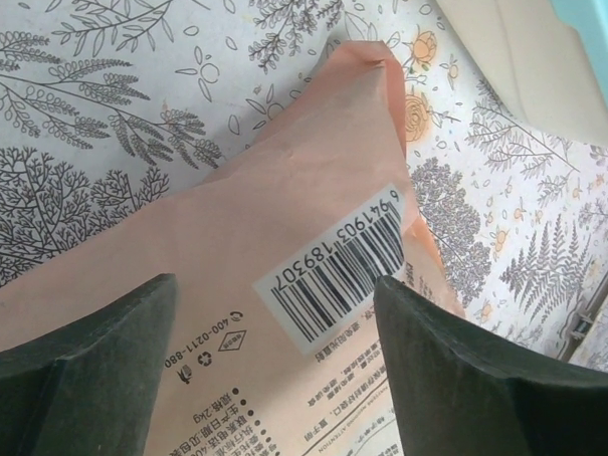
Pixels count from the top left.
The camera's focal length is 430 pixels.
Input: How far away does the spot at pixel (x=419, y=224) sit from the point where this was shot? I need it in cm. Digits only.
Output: 20.6
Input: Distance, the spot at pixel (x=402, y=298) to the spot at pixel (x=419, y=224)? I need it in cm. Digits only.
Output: 9.1
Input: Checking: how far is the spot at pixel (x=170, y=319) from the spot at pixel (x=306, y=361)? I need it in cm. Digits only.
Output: 4.9
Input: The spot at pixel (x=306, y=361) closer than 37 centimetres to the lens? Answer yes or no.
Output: yes
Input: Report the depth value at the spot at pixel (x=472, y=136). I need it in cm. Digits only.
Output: 28.9
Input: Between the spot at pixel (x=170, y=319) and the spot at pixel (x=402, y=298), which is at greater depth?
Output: spot at pixel (x=170, y=319)
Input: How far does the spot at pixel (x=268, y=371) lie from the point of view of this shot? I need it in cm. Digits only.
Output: 14.7
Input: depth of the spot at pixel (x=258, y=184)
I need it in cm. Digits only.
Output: 16.2
